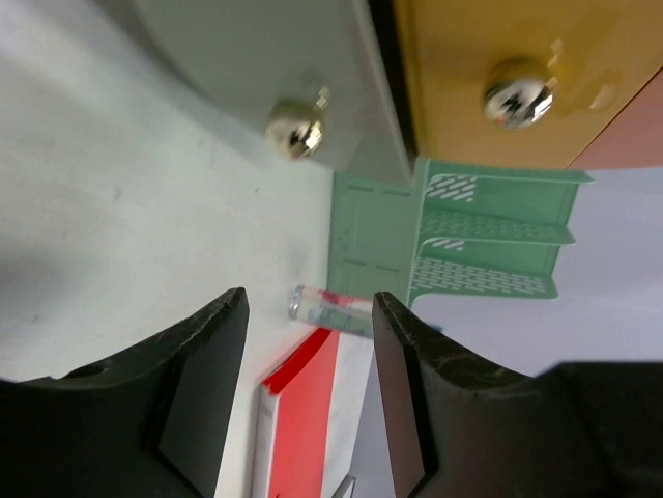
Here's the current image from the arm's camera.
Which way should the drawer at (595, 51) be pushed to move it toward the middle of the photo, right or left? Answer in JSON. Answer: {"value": "left"}
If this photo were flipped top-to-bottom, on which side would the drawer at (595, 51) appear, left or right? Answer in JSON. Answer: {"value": "right"}
